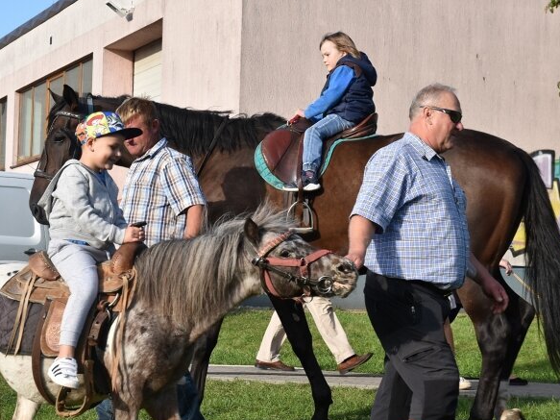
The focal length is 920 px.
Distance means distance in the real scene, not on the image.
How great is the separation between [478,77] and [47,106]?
11.7 m

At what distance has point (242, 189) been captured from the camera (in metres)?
7.23

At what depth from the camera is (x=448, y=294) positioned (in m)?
4.67

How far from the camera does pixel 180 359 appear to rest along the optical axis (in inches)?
179

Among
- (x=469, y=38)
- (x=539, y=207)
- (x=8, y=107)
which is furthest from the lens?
(x=8, y=107)

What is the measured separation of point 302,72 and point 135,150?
11428 mm

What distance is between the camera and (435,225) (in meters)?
4.48

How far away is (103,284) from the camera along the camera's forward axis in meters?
4.65

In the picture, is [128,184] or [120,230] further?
[128,184]

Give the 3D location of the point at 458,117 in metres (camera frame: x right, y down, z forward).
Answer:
(0.88, -0.46, 4.61)

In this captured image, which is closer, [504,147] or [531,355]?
[504,147]

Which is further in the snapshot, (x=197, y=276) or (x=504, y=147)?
(x=504, y=147)

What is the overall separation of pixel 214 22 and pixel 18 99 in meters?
11.3

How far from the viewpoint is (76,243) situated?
4.88 metres

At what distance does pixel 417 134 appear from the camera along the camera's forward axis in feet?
15.2

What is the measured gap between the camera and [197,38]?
17478 mm

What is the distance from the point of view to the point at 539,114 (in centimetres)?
1957

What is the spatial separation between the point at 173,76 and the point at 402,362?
14.3 m

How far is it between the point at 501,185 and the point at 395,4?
458 inches

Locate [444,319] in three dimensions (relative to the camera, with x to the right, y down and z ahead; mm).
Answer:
(800, 534, 4523)

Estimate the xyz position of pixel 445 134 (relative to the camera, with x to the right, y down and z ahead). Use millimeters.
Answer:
(819, -376, 4611)

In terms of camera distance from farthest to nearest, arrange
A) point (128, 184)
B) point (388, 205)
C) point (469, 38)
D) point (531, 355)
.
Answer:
point (469, 38)
point (531, 355)
point (128, 184)
point (388, 205)

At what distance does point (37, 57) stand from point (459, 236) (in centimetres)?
2199
